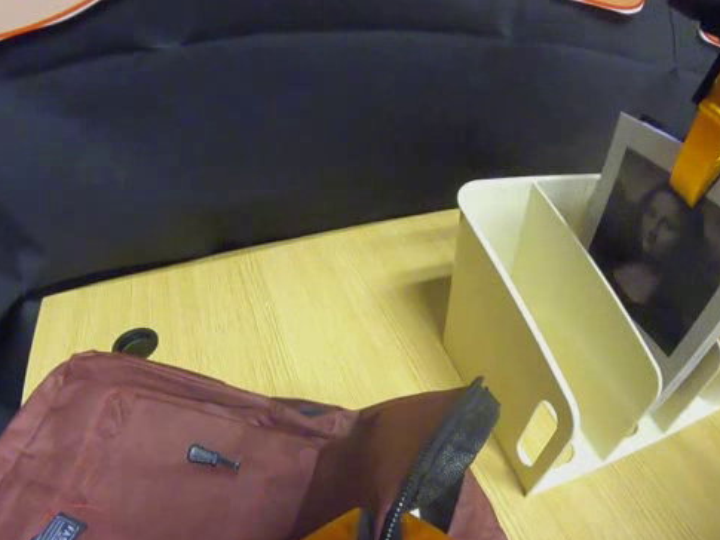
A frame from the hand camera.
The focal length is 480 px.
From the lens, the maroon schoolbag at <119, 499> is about 0.254 meters away.
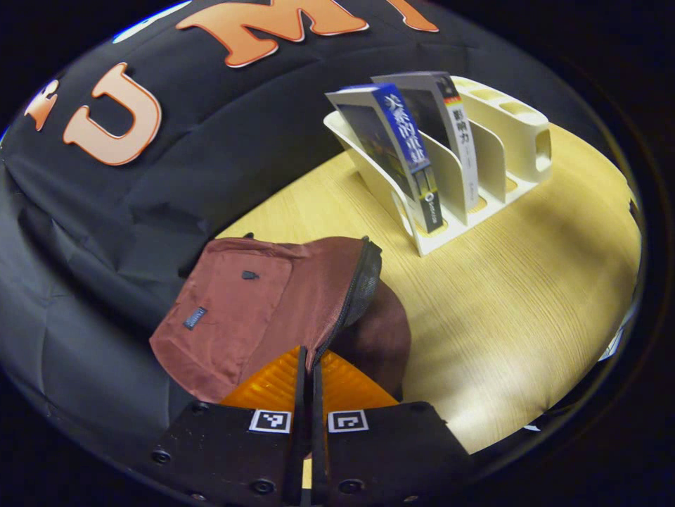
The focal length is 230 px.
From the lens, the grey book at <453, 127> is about 0.203 meters away.
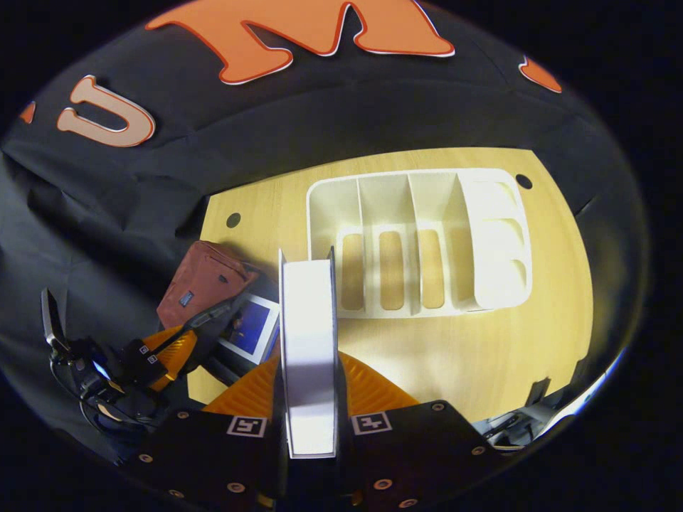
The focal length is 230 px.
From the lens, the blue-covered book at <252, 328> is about 0.477 meters away.
